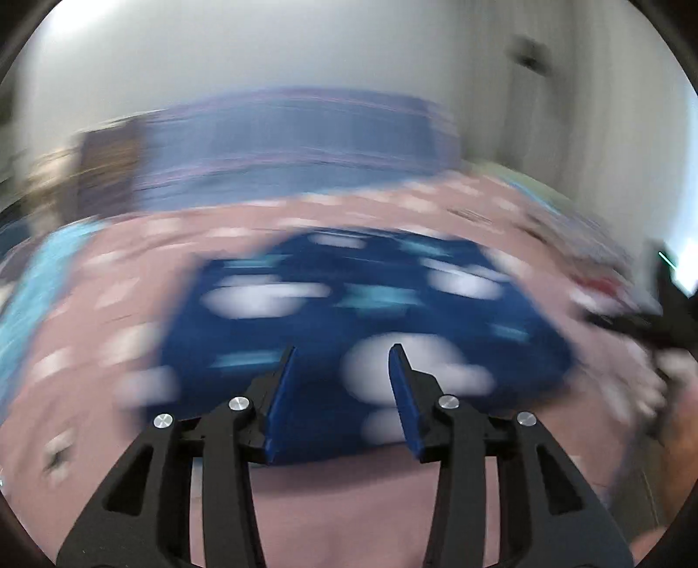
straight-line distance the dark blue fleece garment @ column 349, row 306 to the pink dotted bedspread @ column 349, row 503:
18.4 centimetres.
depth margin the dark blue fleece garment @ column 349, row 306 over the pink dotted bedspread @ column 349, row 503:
12.0 centimetres.
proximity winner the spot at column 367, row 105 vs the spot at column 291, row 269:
The spot at column 291, row 269.
